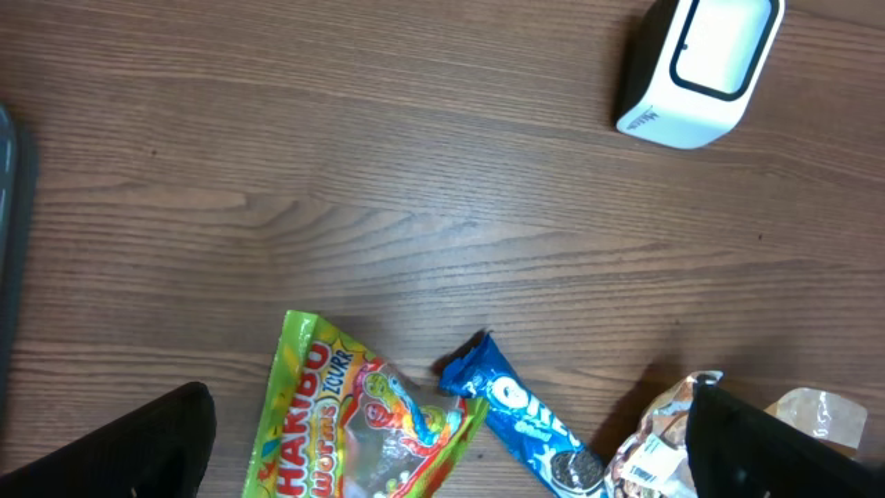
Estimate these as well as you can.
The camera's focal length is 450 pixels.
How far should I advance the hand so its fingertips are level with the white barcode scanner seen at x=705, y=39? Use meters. The white barcode scanner seen at x=705, y=39: 0.312 meters.
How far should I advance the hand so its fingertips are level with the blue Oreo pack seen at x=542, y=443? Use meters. The blue Oreo pack seen at x=542, y=443: 0.178 meters.
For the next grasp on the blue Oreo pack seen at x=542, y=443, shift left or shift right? From what I can see, right.
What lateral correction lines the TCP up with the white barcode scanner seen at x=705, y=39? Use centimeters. Roughly 20.2 centimeters right for the white barcode scanner seen at x=705, y=39.
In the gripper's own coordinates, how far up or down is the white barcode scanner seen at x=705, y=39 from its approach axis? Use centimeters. The TCP, moving up or down in gripper coordinates to center on the white barcode scanner seen at x=705, y=39, needs to go 6.8 centimeters up.
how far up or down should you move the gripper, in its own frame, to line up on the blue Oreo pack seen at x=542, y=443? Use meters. The TCP, moving up or down in the gripper's own frame to center on the blue Oreo pack seen at x=542, y=443, needs to go 0.217 meters down.
